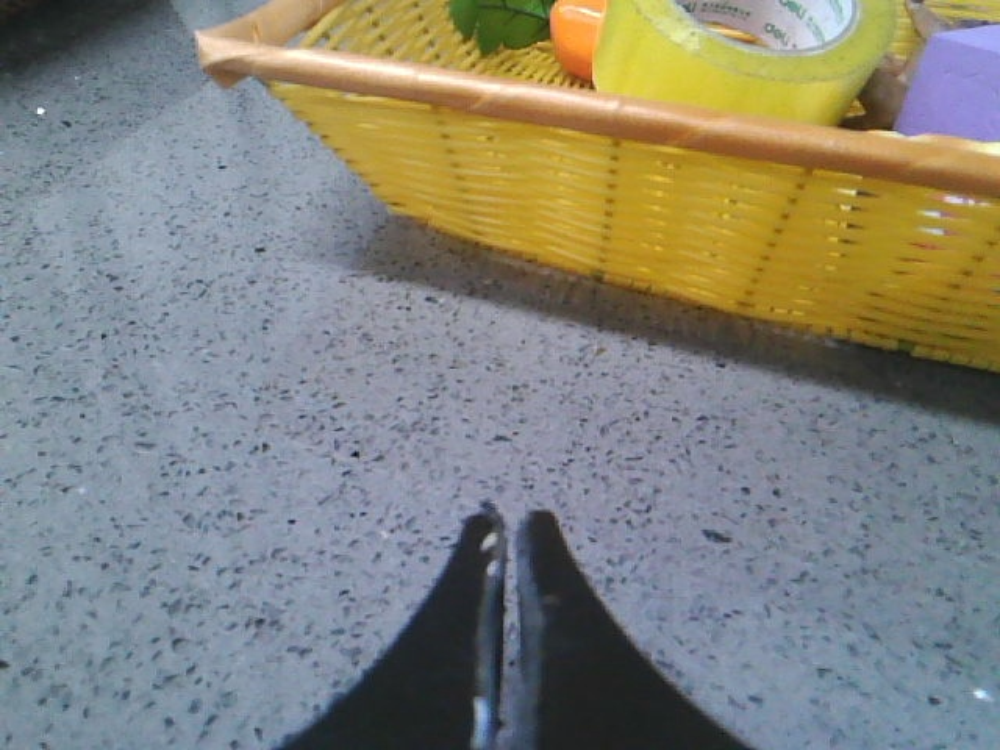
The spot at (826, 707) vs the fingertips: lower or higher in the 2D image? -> Lower
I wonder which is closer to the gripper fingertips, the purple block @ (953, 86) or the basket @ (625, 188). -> The basket
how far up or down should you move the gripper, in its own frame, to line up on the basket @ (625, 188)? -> Up: 1.7 inches
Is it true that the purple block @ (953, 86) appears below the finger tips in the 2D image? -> No
